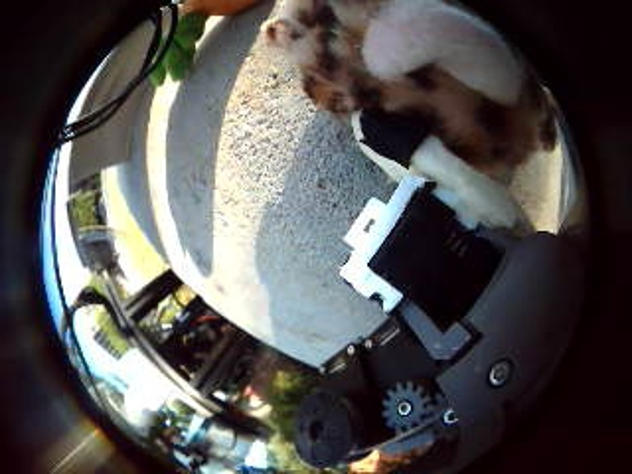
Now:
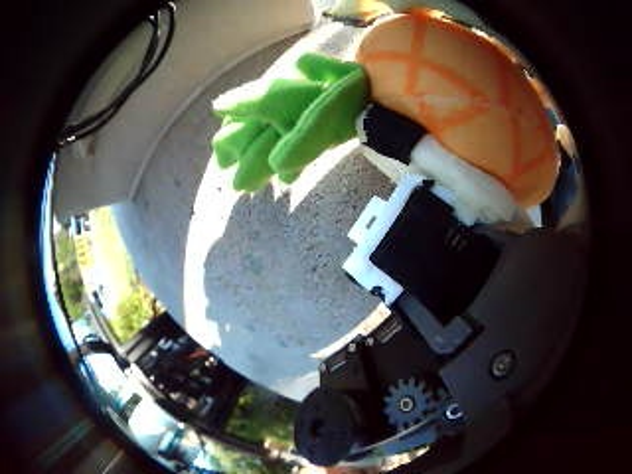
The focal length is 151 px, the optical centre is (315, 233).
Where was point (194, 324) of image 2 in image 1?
[166, 246]
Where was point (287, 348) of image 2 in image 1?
[203, 207]
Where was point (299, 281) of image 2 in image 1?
[190, 99]
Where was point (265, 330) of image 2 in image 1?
[183, 186]
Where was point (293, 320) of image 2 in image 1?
[191, 146]
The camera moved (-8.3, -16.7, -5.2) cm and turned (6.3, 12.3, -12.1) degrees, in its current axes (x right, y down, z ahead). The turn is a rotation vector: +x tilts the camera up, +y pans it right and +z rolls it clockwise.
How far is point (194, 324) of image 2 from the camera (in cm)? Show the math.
Same point in image 1: (166, 246)
Lens distortion: too large to triangulate
Depth by eye ~ 17.8 cm
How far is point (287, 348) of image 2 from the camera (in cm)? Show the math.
Same point in image 1: (203, 207)
Lens distortion: too large to triangulate
Depth by eye ~ 14.5 cm
